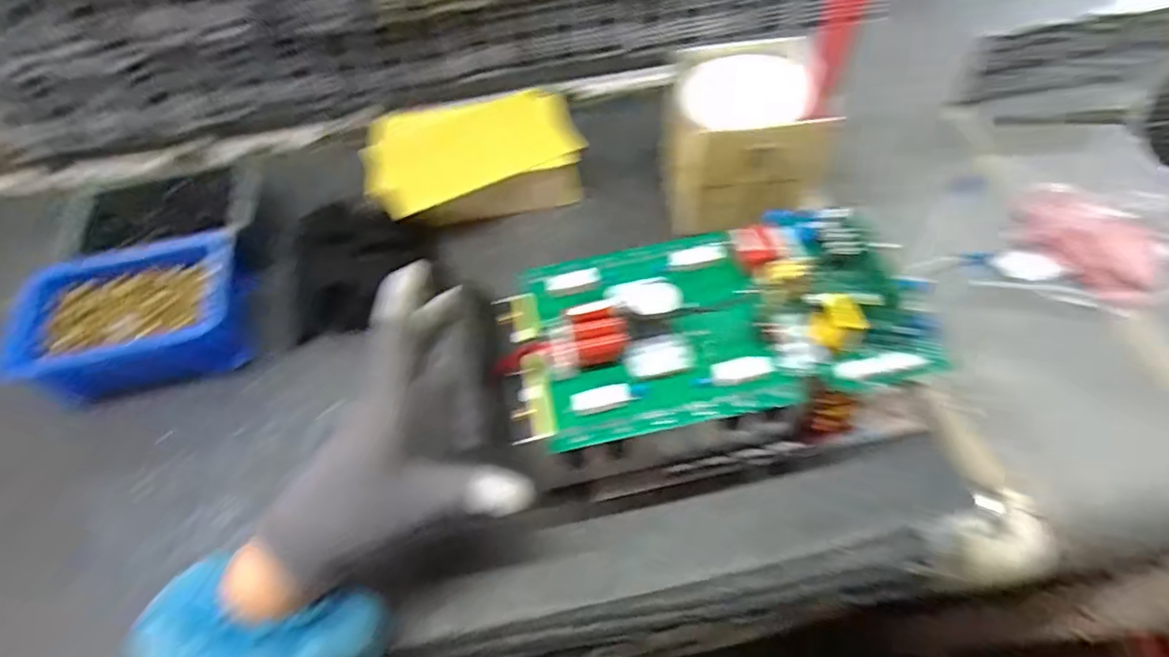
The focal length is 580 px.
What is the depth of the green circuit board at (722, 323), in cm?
32.9
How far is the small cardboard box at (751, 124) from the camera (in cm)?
48.0
